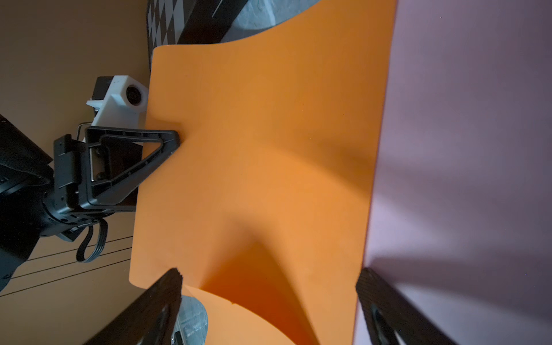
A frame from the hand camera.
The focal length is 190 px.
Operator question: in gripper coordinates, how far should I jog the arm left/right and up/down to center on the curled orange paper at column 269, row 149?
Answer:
The in-plane displacement from the gripper axis to the curled orange paper at column 269, row 149 amounts to 0.2 cm to the left and 3.7 cm up.
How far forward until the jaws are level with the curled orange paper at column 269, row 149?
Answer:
Only counting the approach direction, the curled orange paper at column 269, row 149 is forward of the fingertip plane by 6.8 cm.
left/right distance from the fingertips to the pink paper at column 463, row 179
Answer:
To line the gripper up with the pink paper at column 463, row 179, it needs to move 6.8 cm to the right.
